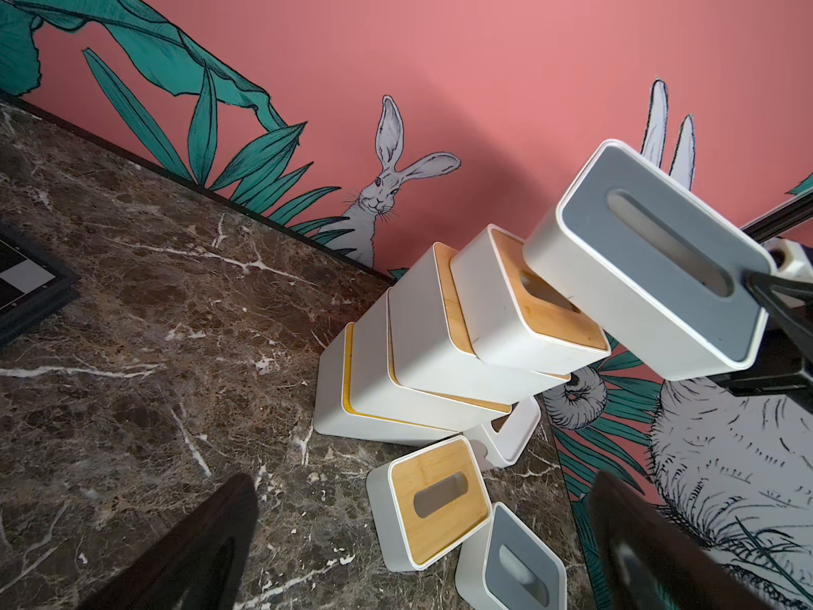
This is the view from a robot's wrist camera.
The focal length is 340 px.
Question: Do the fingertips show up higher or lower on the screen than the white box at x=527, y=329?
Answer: Lower.

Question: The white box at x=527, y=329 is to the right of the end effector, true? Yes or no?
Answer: Yes.

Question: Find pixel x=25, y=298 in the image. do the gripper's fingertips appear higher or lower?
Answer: Lower.

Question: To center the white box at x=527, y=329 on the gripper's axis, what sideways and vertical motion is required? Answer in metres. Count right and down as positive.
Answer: (0.09, 0.07)

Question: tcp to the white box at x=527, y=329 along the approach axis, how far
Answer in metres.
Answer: 0.18

